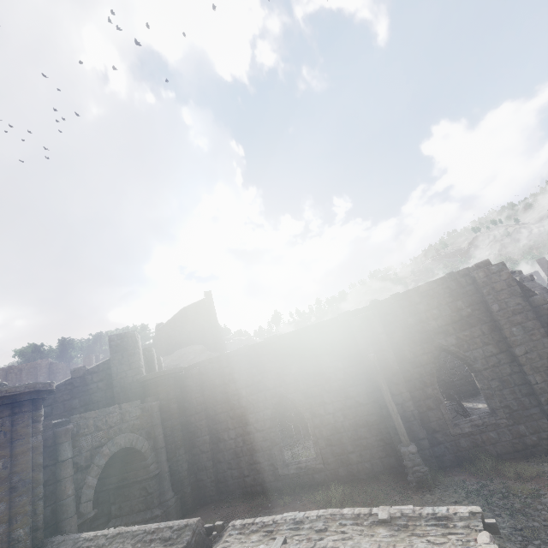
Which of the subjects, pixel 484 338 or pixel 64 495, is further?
pixel 484 338

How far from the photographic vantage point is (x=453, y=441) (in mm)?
10938

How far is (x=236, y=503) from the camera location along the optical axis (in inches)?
469

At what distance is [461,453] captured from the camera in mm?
10773

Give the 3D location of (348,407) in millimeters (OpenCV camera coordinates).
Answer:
(3354, 5960, 12266)

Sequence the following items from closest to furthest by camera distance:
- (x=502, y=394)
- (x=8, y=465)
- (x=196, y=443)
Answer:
(x=8, y=465)
(x=502, y=394)
(x=196, y=443)

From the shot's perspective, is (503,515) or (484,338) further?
(484,338)

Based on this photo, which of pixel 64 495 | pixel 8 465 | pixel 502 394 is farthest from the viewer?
pixel 502 394

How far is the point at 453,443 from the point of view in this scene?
1092 cm

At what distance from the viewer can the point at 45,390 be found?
835cm

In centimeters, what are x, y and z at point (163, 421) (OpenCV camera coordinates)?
(-536, 714, 1325)

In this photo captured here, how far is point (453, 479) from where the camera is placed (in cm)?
952

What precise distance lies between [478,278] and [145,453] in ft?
52.3

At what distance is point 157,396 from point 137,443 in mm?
2386

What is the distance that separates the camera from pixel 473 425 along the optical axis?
10.9 m

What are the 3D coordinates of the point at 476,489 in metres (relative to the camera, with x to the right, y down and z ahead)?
(6.50, 6.91, 8.79)

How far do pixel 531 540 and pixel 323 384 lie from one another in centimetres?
748

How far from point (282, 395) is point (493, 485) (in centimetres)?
807

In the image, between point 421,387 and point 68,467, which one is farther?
point 421,387

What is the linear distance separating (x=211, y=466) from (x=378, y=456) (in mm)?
7738

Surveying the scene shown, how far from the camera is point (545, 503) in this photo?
24.6ft

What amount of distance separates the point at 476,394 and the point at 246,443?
16285 mm

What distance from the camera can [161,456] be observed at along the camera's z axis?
12203 millimetres
